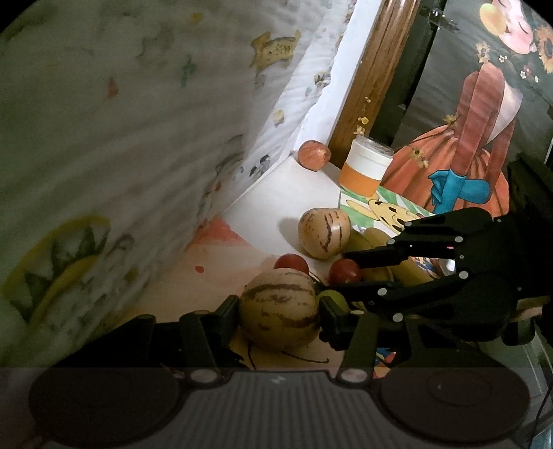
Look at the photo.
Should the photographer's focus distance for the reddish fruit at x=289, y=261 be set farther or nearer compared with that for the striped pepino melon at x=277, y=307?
farther
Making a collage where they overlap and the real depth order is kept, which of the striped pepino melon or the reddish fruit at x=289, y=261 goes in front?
the striped pepino melon
